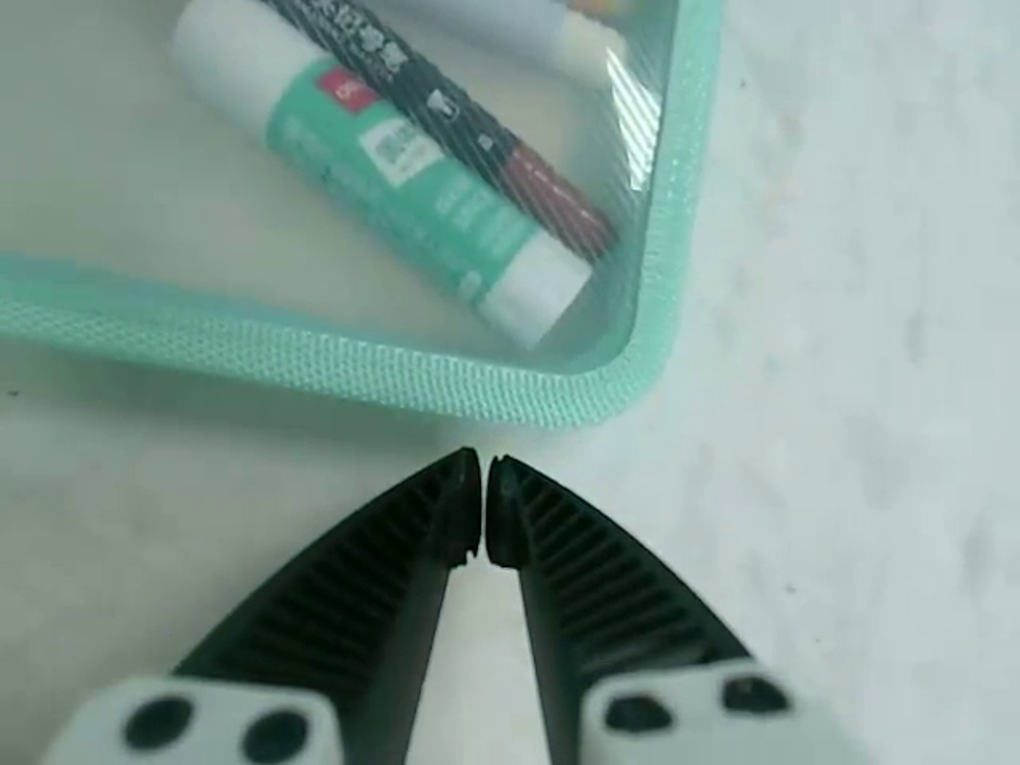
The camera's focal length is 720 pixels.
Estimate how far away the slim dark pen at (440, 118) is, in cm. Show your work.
Real size ~ 1.3 cm
Opposite edges: (428, 133), (463, 91)
Size in pixels = sqrt((463 - 428)**2 + (133 - 91)**2) = 55 px
Distance from the camera = focal length * real size / size in pixels = 720 * 1.3 / 55 = 17.0 cm
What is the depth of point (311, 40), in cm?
16.2
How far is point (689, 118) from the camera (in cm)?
16.7
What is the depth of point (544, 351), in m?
0.168
